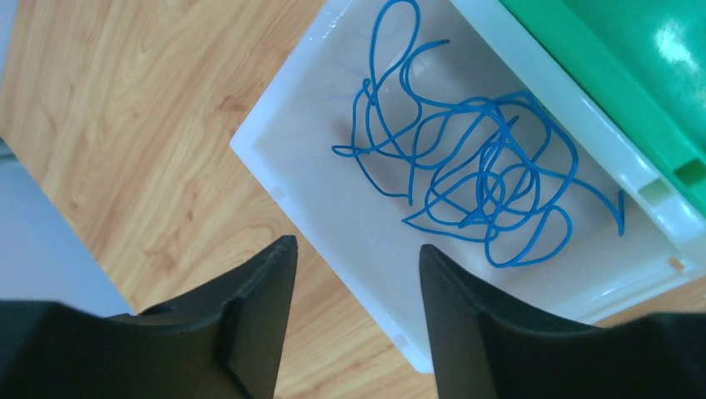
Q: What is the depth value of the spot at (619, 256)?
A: That's 6.1 inches.
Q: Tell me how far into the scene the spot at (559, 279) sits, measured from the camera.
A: 6.9 inches.
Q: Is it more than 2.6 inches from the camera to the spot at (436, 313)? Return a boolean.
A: True
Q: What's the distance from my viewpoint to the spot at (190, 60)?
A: 10.6 inches from the camera.
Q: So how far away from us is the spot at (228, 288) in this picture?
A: Somewhere near 3.6 inches.
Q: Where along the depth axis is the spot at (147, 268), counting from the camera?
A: It's 14.5 inches away.
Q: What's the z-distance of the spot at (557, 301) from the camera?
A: 6.5 inches.
